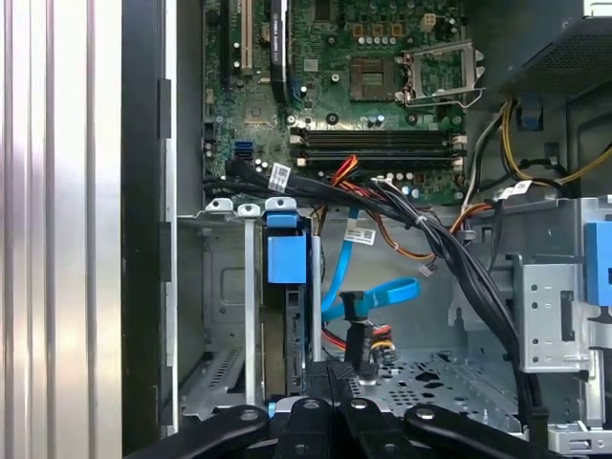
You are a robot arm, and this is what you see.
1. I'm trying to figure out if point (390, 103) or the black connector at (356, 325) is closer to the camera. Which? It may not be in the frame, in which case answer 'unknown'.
the black connector at (356, 325)
